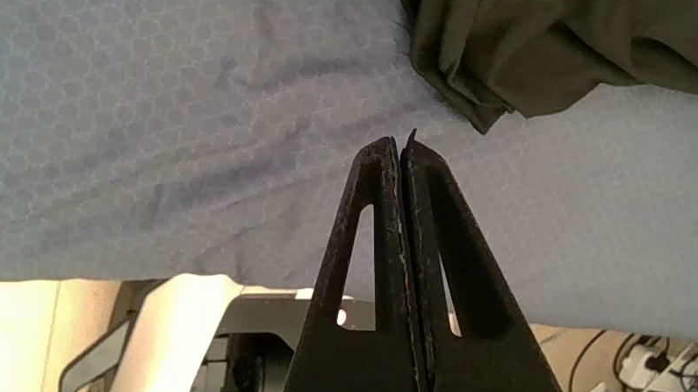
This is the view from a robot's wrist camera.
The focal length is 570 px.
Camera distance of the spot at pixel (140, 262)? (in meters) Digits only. 0.277
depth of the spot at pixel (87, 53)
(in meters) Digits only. 0.210
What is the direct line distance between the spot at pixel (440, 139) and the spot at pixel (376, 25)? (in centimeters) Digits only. 6.2
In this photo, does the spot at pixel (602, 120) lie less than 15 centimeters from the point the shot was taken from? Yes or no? no
